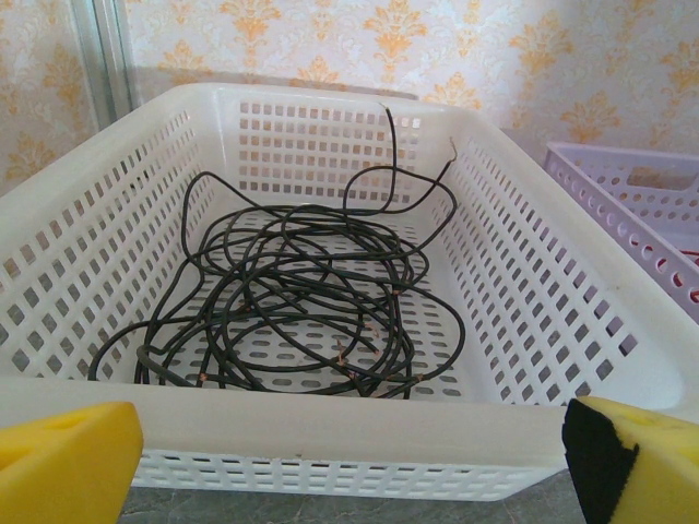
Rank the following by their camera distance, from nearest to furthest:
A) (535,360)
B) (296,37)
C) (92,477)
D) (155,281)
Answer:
(92,477) < (535,360) < (155,281) < (296,37)

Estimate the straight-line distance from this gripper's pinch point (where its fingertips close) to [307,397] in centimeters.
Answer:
1.7

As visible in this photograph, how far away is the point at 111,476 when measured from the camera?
8.5cm

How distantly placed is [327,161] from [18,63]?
0.875 feet

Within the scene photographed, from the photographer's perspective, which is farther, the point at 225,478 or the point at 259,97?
the point at 259,97

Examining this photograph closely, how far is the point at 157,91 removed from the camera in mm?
470

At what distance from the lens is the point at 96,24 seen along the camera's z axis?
0.415 metres

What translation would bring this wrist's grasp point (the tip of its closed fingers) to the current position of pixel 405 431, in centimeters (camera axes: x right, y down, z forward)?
(1.4, 0.6, 0.9)

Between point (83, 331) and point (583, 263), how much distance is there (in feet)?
0.776

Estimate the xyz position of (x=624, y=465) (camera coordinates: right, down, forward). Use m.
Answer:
(0.048, 0.035, 0.073)

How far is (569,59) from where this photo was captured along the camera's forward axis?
41.3 centimetres

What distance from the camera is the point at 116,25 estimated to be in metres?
0.427

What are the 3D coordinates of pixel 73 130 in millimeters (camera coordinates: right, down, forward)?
(-269, -132, 424)

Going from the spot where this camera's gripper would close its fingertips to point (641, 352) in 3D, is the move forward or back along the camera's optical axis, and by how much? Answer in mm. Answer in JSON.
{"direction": "forward", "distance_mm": 61}

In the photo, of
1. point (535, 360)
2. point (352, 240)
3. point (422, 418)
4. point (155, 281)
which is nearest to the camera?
point (422, 418)

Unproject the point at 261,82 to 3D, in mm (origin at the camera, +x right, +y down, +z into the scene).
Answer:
(-88, -191, 453)

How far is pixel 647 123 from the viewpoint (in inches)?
17.15

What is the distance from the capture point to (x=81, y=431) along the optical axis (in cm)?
7.8

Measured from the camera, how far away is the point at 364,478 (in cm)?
16.4

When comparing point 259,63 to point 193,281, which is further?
point 259,63

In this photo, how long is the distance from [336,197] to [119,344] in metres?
0.239

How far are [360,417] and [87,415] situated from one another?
2.30 inches

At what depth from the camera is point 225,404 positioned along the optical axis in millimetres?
103

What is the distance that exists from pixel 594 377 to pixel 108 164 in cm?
26.1

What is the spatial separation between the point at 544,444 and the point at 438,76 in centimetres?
40.6

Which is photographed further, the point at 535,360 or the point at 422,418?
the point at 535,360

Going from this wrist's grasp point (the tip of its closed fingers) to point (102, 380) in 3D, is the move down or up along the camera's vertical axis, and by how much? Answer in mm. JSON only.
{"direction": "down", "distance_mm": 21}
